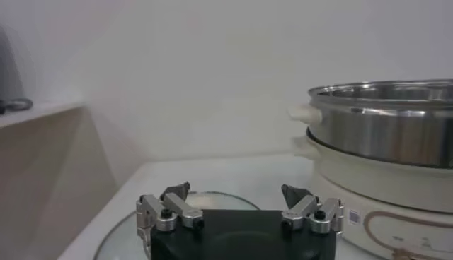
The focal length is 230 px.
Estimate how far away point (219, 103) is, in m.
0.699
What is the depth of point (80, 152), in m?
0.756
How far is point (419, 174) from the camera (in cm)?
25.6
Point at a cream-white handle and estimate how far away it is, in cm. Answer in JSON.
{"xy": [304, 113], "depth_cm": 35.8}
